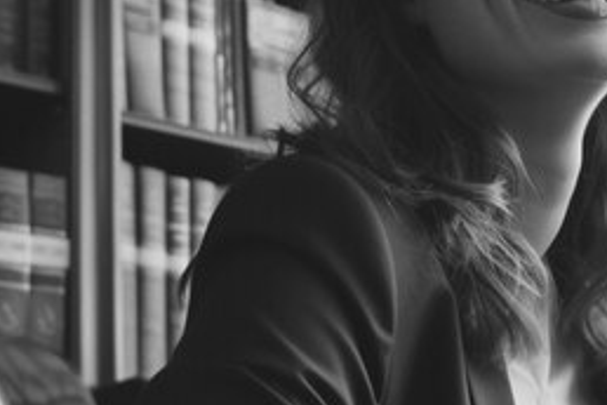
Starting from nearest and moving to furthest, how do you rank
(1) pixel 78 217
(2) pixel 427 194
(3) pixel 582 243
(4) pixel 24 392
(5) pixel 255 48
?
(2) pixel 427 194, (4) pixel 24 392, (3) pixel 582 243, (1) pixel 78 217, (5) pixel 255 48

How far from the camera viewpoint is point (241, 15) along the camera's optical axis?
5.49 ft

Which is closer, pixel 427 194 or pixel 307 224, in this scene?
pixel 307 224

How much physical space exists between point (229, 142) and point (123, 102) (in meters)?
0.17

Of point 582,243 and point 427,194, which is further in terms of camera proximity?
point 582,243

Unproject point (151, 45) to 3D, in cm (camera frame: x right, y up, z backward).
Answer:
(-22, 23, -154)

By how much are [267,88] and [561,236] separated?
28.3 inches

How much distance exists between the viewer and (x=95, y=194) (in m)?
1.42

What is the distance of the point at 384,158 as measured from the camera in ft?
2.40

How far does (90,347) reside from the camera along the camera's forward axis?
53.9 inches

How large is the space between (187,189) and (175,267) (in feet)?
0.38

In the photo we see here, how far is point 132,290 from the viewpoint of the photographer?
1444 mm

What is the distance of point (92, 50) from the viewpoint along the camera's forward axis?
4.82 feet

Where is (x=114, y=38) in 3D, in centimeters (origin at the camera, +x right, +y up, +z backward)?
(-26, 23, -148)

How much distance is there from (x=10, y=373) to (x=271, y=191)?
1.35 ft

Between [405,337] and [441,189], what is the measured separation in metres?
0.17

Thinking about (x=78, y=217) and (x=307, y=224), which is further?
(x=78, y=217)

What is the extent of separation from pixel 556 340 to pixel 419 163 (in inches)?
12.1

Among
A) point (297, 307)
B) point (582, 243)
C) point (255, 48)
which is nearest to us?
point (297, 307)

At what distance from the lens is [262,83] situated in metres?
1.66

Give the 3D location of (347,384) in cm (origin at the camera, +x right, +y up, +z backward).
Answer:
(2, -8, -49)

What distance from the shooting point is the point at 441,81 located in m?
0.83

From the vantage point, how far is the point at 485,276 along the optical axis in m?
0.72
